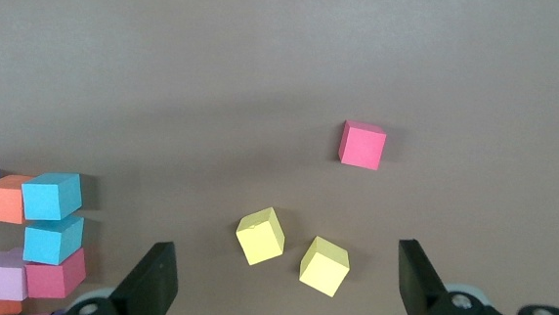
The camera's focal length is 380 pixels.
Question: how far forward must the claw go to be level with the pinkish-red cube at (362, 146)
Use cm. Reply in plain English.
Answer: The remaining forward travel before the fingers are even with the pinkish-red cube at (362, 146) is 42.3 centimetres.

Question: Operator check: the pinkish-red cube at (362, 146) left or right of TCP? Reply in plain English.
Answer: The lateral correction needed for the pinkish-red cube at (362, 146) is to the right.

